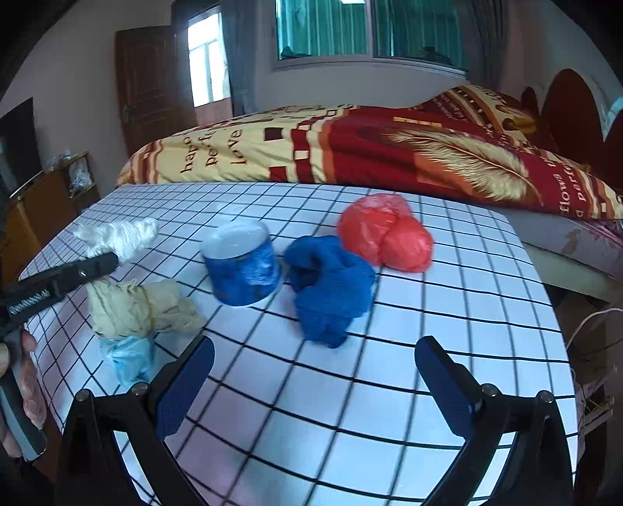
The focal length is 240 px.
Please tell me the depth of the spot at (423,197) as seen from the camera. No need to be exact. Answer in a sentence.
It's roughly 37 centimeters from the lens.
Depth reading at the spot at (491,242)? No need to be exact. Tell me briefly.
26 centimeters or so.
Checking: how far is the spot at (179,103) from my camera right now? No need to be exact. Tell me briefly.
178 centimeters or so.
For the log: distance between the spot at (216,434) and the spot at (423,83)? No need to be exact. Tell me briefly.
198 centimeters or so.
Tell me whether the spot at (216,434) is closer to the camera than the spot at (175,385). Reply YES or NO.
NO
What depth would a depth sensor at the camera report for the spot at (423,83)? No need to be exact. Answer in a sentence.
The camera is 119 centimeters from the spot at (423,83).
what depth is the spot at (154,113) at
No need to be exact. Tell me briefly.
Roughly 158 centimeters from the viewpoint.
